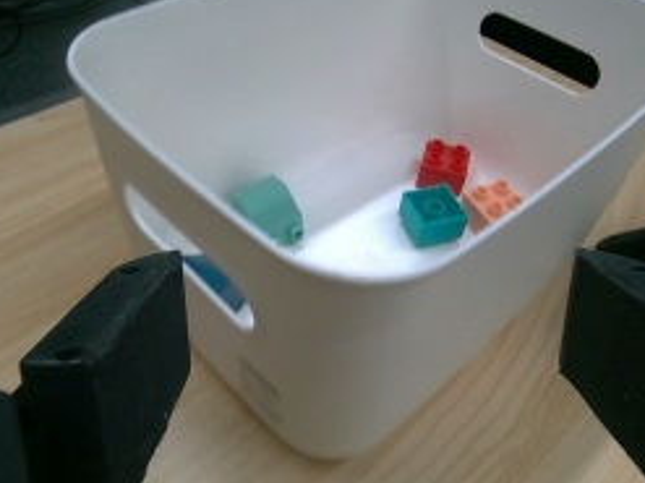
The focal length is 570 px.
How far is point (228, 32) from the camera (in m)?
0.282
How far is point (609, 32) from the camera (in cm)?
30.5
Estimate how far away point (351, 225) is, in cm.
36.9
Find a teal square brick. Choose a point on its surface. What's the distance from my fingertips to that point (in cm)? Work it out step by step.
Where the fingertips would meet: pixel (370, 294), depth ~ 11.4 cm
Teal square brick: pixel (429, 210), depth ~ 35.3 cm
Ahead = object depth - fingertip depth = 35.3 - 11.4 = 23.9 cm
Right of the fingertips ~ 5.7 cm
Down from the fingertips ~ -3.7 cm
Total distance = sqrt(ahead**2 + right**2 + down**2) = sqrt(23.9**2 + 5.7**2 + (-3.7)**2) = 24.8 cm
